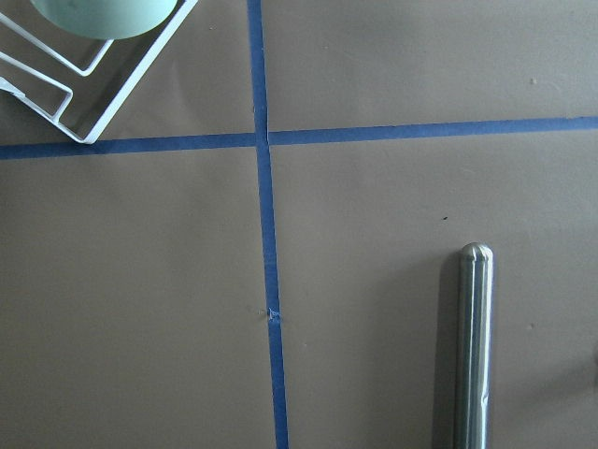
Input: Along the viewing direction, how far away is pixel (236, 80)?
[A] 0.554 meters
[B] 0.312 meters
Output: B
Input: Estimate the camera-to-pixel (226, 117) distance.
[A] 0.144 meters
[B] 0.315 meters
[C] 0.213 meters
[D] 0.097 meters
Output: B
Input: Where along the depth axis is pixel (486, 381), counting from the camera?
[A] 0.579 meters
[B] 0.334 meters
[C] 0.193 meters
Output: B
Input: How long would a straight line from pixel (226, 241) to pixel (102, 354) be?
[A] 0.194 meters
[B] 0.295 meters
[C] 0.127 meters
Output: C
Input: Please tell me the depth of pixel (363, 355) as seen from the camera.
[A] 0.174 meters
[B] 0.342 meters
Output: B
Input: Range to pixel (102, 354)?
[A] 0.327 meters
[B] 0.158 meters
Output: A
